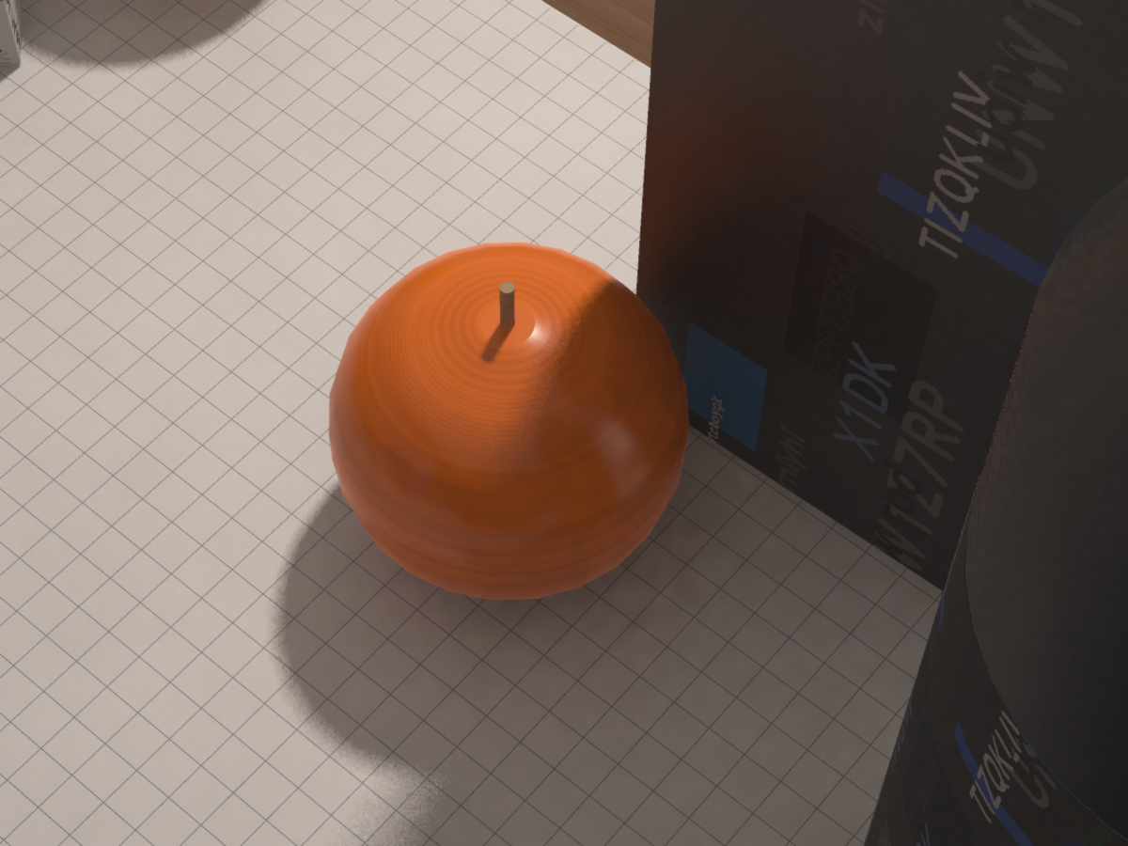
1. Which has the lower depth value, the surface at (402, 540) or the surface at (581, 250)? Reply in plain English.
The surface at (402, 540) is in front.
2. Give me the depth of the surface at (667, 359). Reply in plain English.
I'd say 390 millimetres.
3. Depth estimate for the surface at (1093, 322), please. Reply in plain English.
It's roughly 208 millimetres from the lens.
4. Tell me the distance from the camera to the surface at (791, 328). Reply in plain English.
That's 390 millimetres.
5. Quick one: depth of the surface at (118, 227)? Reply in plain English.
It's 463 millimetres away.
6. Can you estimate how far the surface at (791, 328) is from the surface at (667, 359)? Reply in plain English.
Looks like 22 millimetres.
7. I'd like the distance from the camera to the surface at (765, 458). Reply in plain English.
The surface at (765, 458) sits about 426 millimetres away.
